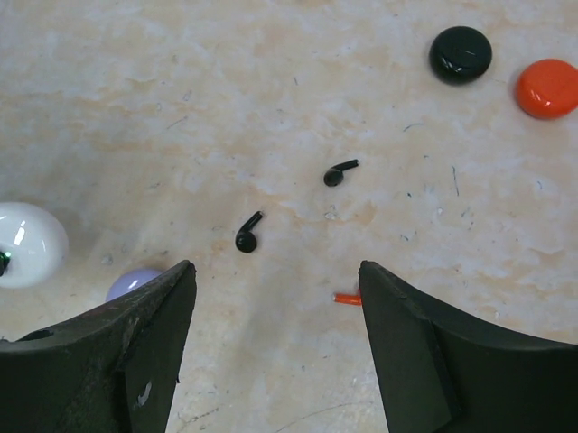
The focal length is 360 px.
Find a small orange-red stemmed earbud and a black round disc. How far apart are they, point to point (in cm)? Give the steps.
Small orange-red stemmed earbud: pixel (345, 299), depth ≈ 25.1 cm
Black round disc: pixel (461, 54), depth ≈ 28.0 cm
Difference in the image plane ≈ 21.2 cm
Depth difference = 28.0 - 25.1 = 2.9 cm
Total distance = √(difference in the image plane² + depth difference²) = √(21.2² + 2.9²) = 21.4 cm
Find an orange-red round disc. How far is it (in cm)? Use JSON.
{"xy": [548, 87], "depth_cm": 27.2}
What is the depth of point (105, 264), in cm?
26.2
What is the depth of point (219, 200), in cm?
27.3
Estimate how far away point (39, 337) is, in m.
0.072
